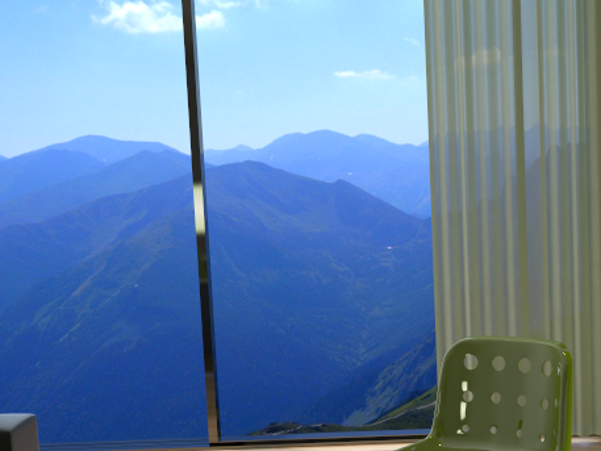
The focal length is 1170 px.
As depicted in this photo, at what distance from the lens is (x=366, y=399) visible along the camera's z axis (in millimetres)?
11717

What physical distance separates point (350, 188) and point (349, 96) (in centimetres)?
90

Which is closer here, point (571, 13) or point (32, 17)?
point (571, 13)

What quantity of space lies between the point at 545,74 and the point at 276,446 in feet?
6.97

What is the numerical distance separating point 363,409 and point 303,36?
3.76m

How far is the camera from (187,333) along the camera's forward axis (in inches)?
461

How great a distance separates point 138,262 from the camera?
11.6 metres

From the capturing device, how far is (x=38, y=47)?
11.4 m

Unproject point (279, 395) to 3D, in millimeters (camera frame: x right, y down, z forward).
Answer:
(-214, 1722, 11764)

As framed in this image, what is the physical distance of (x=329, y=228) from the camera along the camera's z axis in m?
11.7

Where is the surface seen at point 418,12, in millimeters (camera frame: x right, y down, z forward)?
(1152, -2054, 11480)

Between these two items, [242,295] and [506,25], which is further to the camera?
[242,295]

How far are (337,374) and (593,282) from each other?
6659mm

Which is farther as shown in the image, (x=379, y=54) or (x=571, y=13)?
(x=379, y=54)

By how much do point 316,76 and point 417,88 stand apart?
1.00m

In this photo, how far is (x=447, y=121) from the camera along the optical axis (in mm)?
5251

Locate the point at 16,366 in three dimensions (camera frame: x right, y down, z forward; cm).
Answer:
(-274, 136, 1131)

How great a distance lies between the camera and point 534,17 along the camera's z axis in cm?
521

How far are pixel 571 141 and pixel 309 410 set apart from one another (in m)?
6.99

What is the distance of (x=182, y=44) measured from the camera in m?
11.6

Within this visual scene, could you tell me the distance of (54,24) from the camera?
11.4m
